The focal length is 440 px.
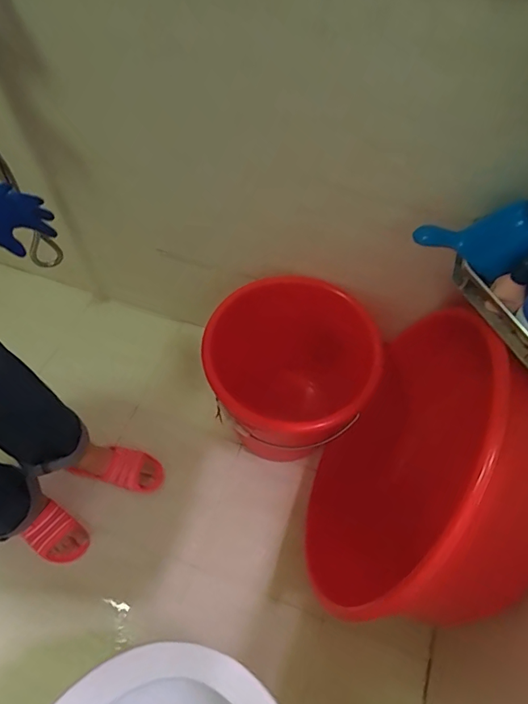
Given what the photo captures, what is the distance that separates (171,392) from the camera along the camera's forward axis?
116.0 centimetres

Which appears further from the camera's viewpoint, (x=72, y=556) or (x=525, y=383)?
(x=72, y=556)

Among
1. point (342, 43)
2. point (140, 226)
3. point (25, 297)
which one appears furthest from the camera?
point (25, 297)

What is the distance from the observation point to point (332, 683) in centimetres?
86.7

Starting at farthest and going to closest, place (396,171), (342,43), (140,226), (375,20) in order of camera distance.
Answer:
(140,226) > (396,171) > (342,43) > (375,20)

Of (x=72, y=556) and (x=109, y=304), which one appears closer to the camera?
(x=72, y=556)

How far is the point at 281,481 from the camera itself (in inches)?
42.28

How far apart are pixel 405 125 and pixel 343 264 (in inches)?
12.50

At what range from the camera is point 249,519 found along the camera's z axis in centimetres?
104.1

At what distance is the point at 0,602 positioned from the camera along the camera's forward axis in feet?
3.04

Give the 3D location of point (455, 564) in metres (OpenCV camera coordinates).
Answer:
(0.300, 0.334, 0.693)

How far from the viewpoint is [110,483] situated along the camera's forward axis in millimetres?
1037

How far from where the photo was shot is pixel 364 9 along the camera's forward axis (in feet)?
1.71

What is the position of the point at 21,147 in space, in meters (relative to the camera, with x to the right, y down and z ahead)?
(-0.514, -0.432, 0.933)

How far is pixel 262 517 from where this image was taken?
104.3cm

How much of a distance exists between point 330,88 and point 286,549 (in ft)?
3.00

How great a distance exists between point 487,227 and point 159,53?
66.0 cm

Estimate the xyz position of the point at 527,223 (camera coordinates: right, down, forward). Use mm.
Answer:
(374, -182, 624)

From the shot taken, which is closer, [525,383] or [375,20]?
[375,20]

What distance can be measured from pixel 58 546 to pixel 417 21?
1.10 m

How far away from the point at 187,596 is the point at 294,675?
26.6 centimetres

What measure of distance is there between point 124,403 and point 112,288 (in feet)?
1.09

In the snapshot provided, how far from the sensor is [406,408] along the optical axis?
1092mm
